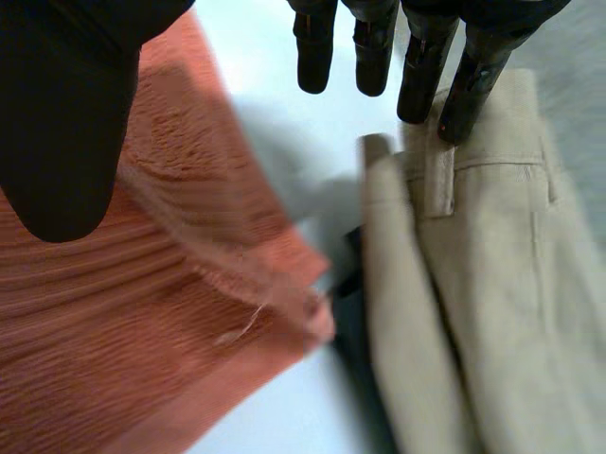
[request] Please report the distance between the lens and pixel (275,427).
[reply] Pixel (275,427) sits about 15.5 cm away.
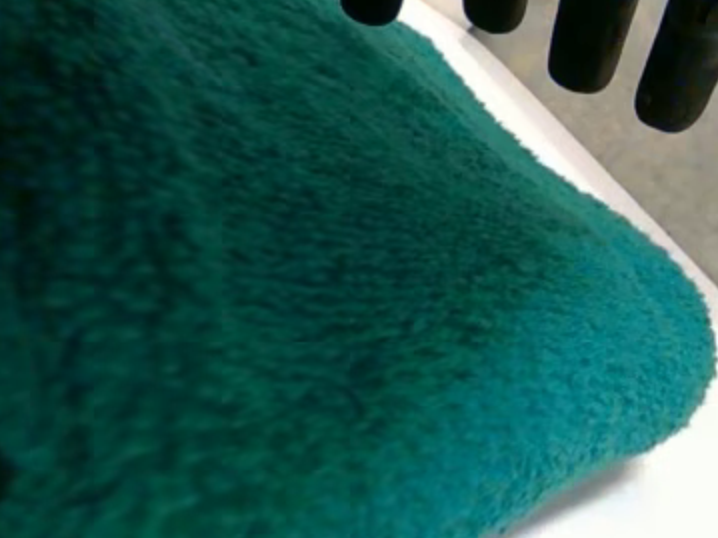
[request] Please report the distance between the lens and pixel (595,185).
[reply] Pixel (595,185) sits about 64.0 cm away.
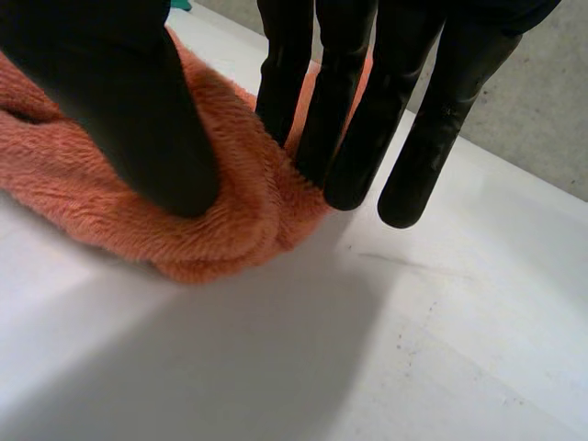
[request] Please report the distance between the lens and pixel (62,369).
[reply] Pixel (62,369) sits about 9.7 cm away.
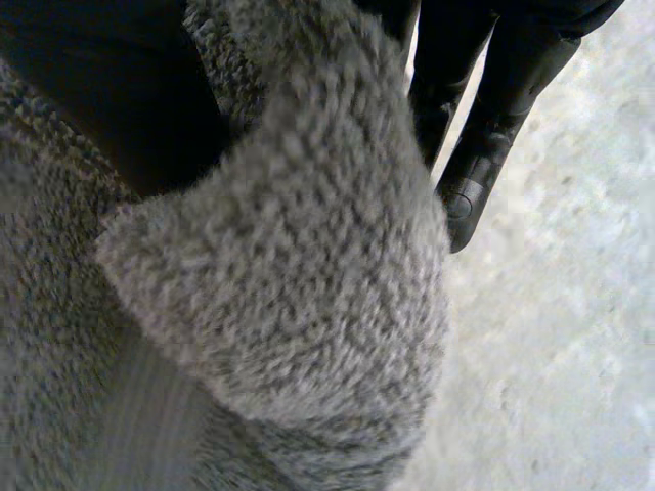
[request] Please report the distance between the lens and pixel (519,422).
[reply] Pixel (519,422) sits about 57.8 cm away.
